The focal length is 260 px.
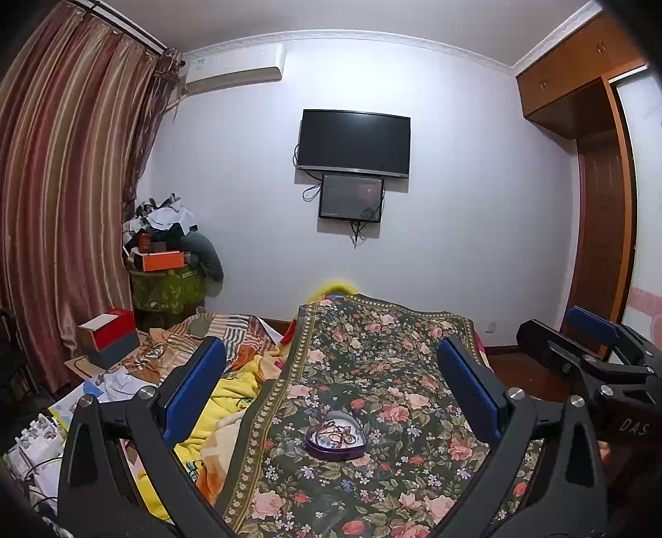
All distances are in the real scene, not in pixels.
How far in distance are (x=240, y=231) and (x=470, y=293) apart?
172.2cm

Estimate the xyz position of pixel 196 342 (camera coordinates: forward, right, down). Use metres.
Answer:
(0.946, -0.582, 0.325)

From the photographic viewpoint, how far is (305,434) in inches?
13.84

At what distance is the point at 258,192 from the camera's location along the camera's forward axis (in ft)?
5.409

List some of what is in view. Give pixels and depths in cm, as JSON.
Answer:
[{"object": "floral blanket", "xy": [393, 373], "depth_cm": 61.5}]

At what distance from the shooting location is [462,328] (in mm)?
953

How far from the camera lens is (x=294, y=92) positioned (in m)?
1.507

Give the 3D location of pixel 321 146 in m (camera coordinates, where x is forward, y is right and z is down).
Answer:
(1.511, -0.068, -0.773)

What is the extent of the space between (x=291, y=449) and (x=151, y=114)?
2.312 m

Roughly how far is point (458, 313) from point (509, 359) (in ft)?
2.325

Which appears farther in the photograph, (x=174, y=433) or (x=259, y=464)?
(x=259, y=464)

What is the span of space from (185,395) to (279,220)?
1667mm

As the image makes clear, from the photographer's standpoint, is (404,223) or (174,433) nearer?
(174,433)

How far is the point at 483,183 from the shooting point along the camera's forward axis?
5.032 ft

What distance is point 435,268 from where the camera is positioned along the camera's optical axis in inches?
65.63

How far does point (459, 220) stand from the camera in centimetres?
159.5

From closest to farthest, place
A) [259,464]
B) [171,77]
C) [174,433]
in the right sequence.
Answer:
[174,433] < [259,464] < [171,77]

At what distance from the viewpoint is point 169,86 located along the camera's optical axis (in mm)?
1425
